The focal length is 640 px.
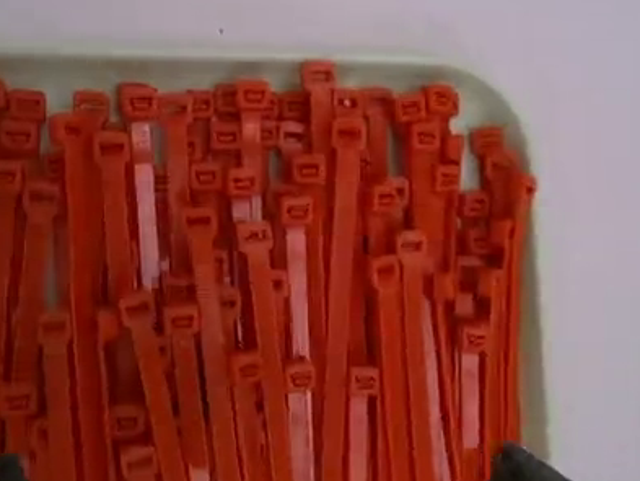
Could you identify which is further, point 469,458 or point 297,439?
point 469,458

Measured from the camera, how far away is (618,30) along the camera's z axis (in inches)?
9.45

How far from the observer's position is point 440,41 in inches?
8.39

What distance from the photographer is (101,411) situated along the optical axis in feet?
0.514

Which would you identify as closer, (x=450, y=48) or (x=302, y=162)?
(x=302, y=162)

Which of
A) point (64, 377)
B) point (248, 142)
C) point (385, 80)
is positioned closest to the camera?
point (64, 377)

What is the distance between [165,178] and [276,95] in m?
0.041

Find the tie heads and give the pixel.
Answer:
(204, 225)

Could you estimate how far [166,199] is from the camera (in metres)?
0.169

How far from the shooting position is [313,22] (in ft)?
0.646

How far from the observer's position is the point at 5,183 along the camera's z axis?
0.495ft

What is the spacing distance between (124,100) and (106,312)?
0.055 meters

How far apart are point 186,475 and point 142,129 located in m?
0.092

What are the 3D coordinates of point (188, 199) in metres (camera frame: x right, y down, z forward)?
(-0.036, -0.011, 0.169)

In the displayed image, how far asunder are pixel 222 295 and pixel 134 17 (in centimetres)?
8.2

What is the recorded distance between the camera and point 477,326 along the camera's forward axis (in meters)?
0.191

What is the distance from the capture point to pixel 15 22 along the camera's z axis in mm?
163

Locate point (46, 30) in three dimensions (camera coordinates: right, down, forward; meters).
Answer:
(-0.074, -0.057, 0.165)
